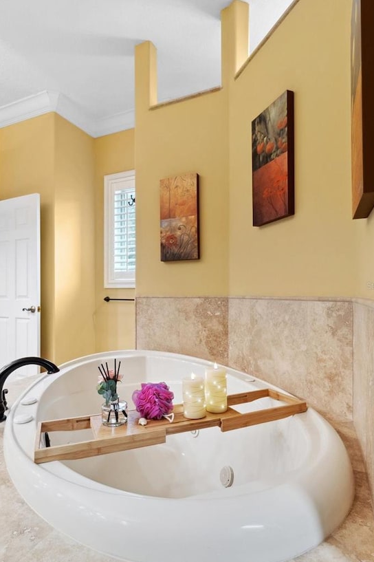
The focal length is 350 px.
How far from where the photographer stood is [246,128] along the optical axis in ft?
6.39

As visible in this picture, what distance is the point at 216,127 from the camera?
217cm

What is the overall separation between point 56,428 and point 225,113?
1.95m

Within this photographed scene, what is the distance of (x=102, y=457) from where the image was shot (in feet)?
4.54

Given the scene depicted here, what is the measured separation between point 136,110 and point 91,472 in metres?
2.27

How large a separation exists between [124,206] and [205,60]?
148 centimetres

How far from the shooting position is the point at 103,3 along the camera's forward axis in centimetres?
217

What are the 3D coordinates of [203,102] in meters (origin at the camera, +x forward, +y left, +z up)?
(2.21, -0.11, 1.12)

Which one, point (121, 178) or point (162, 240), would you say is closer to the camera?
point (162, 240)

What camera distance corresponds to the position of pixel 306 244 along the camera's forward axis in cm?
146

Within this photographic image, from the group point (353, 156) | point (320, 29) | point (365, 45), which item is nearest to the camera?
point (365, 45)

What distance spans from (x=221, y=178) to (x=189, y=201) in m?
0.24

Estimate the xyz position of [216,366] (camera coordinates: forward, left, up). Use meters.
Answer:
(1.19, -0.10, -0.29)

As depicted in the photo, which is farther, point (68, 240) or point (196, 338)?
point (68, 240)

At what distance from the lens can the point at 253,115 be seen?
188cm

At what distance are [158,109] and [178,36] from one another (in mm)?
534

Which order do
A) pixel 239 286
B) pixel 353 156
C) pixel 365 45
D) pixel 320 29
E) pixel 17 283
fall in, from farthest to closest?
1. pixel 17 283
2. pixel 239 286
3. pixel 320 29
4. pixel 353 156
5. pixel 365 45

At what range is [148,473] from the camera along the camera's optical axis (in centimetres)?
147

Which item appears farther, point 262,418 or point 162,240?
point 162,240

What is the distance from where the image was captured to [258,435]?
1.26 m

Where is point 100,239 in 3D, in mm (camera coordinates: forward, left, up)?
(3635, 900, 429)

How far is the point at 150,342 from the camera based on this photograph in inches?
92.4

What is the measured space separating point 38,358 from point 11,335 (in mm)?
1874
